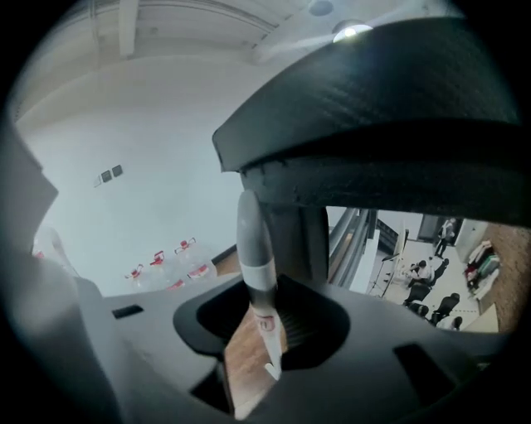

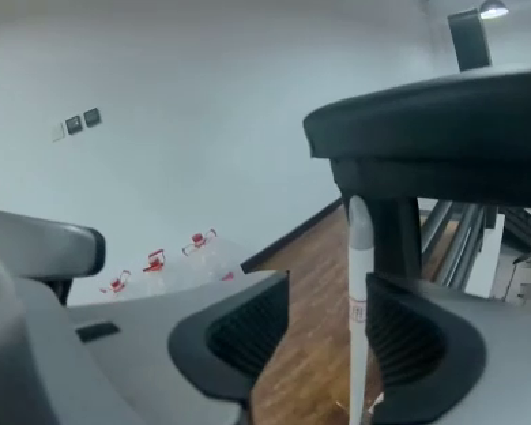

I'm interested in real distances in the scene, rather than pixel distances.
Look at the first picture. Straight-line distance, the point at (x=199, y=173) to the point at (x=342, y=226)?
It comes to 56.3 inches.
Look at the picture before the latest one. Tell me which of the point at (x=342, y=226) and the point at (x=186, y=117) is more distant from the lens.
The point at (x=186, y=117) is the farther one.
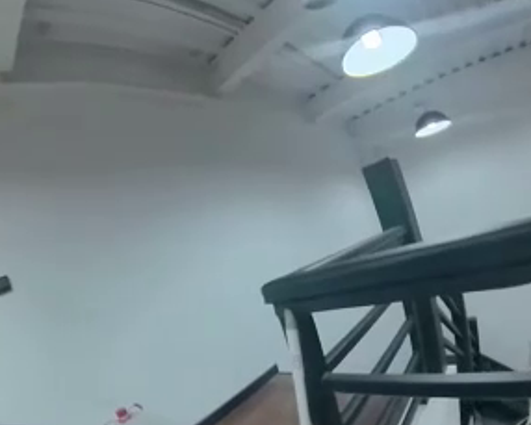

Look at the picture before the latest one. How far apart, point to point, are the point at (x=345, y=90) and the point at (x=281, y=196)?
roughly 51.5 inches
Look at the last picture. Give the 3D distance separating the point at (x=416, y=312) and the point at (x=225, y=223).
Estimated: 65.6 inches.
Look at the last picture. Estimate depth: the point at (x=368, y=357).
It's about 138.0 inches away.
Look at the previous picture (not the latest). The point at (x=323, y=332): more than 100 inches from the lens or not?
no
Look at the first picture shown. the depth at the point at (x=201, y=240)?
About 54.2 inches from the camera.
